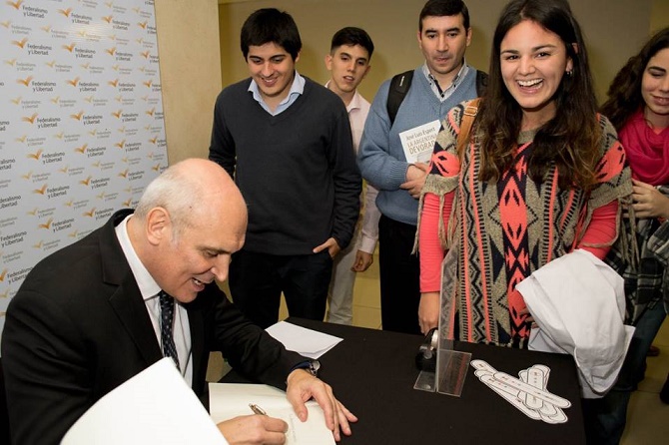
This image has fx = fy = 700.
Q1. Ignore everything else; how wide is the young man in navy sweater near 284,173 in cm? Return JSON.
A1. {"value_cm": 49}

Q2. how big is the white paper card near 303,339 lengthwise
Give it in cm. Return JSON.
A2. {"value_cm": 18}

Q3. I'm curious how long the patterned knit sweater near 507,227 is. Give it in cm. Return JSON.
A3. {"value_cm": 70}

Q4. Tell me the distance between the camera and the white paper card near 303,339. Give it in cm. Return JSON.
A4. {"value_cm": 183}

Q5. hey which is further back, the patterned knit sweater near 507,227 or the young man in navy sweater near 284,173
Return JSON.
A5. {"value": "young man in navy sweater"}

